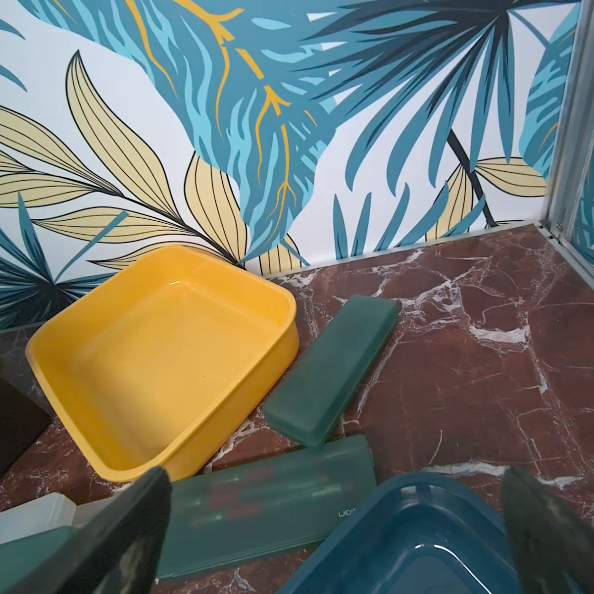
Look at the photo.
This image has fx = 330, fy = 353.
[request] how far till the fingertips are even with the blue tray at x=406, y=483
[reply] 93 mm or so.
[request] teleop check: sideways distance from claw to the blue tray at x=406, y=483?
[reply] Roughly 51 mm to the right.
